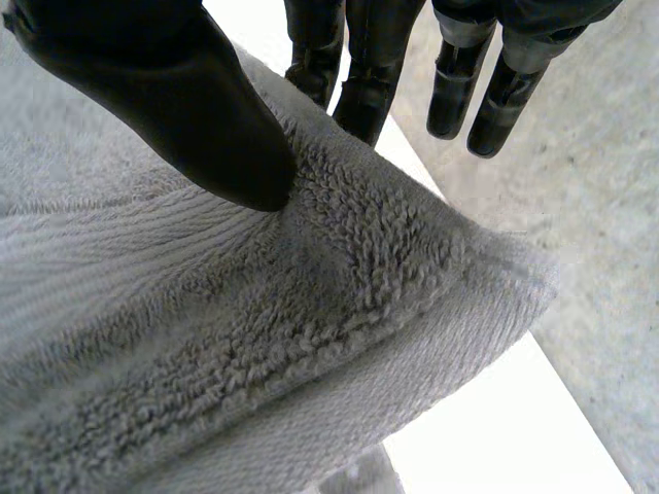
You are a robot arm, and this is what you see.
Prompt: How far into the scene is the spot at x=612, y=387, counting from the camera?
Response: 47.6 cm

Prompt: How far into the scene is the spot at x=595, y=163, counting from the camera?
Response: 51.2 cm

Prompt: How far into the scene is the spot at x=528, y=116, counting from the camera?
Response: 57.5 cm

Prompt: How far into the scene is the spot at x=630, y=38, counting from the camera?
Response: 49.8 cm

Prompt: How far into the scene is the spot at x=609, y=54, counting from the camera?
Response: 51.3 cm

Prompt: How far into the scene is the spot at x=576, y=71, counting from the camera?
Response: 53.8 cm

